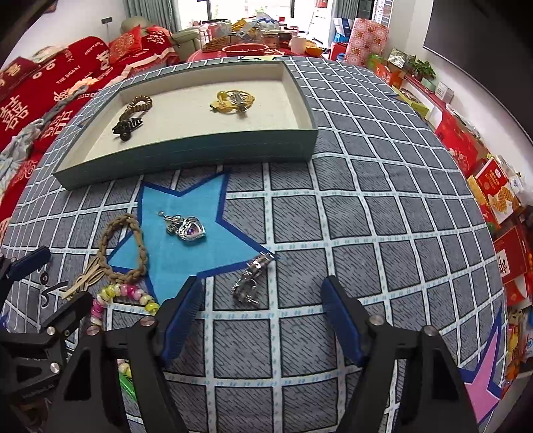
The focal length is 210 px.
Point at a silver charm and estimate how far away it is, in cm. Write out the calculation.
Position in the image: (245, 289)
Opposite edges: (243, 303), (259, 255)
Apparent span = √((259 - 243)² + (303 - 255)²) = 51 px
Actual span ≈ 3.1 cm
Distance from the camera = focal length × actual span / apparent span = 210 × 3.1 / 51 = 12.8 cm
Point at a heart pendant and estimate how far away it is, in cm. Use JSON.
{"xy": [191, 229], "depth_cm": 13.7}
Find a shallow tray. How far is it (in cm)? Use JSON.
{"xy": [180, 133], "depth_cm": 19.3}
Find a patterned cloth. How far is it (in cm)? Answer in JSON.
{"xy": [382, 211], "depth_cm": 14.9}
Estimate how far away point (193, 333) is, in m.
0.108
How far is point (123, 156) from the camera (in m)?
0.143
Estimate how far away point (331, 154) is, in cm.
17.6
